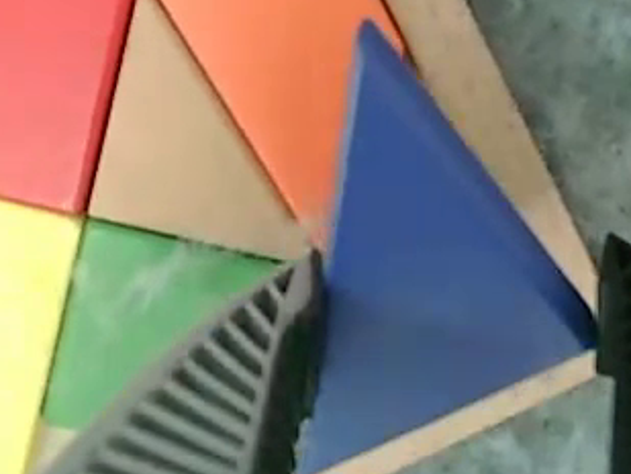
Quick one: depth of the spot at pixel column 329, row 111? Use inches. I'd estimate 5.1 in.
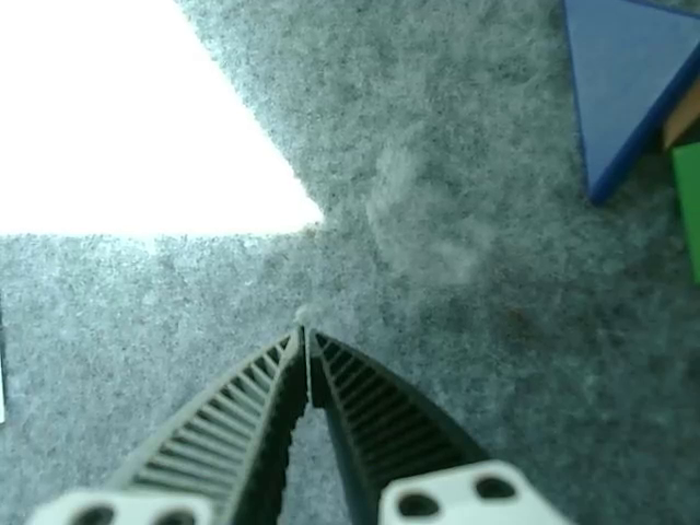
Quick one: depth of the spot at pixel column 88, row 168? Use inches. I'd estimate 7.5 in.
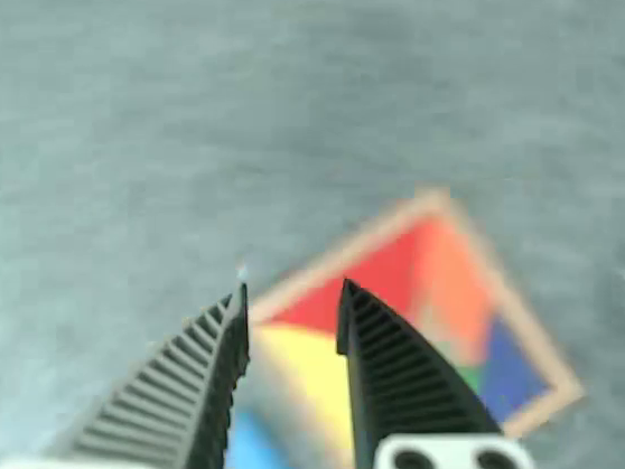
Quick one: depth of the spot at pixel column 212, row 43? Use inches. I'd estimate 10.1 in.
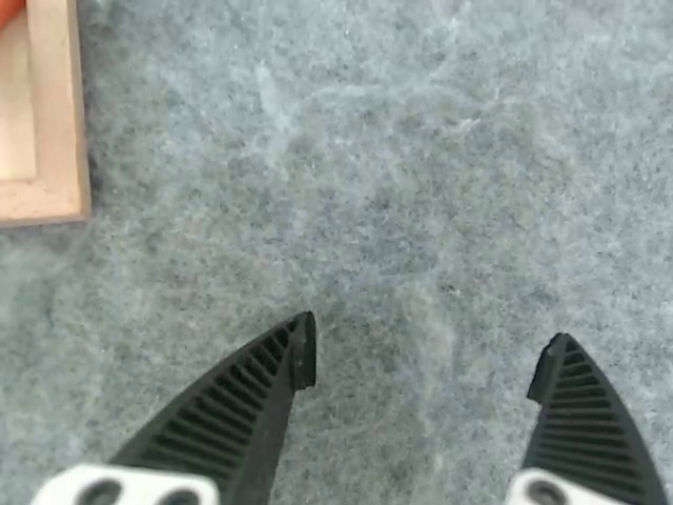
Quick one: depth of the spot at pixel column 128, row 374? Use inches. I'd estimate 5.0 in.
